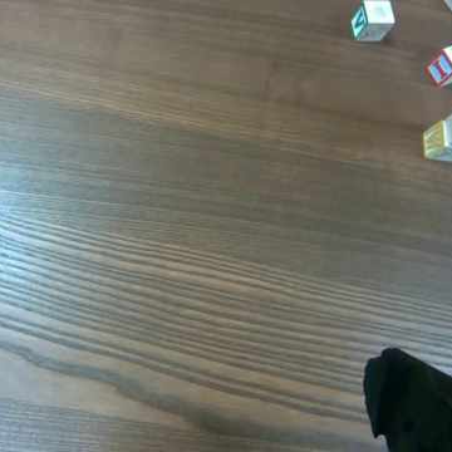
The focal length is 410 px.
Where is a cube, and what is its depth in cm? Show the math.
Location: (373, 19)
Edge pixels: (352, 20), (393, 20)
Apparent span = 393 − 352 = 41 px
Physical span ≈ 4.2 cm
Distance from the camera = focal length × physical span ÷ apparent span = 410 × 4.2 ÷ 41 = 42.0 cm
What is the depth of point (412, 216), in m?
0.404
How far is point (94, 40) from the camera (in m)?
0.426
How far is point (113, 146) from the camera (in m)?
0.396
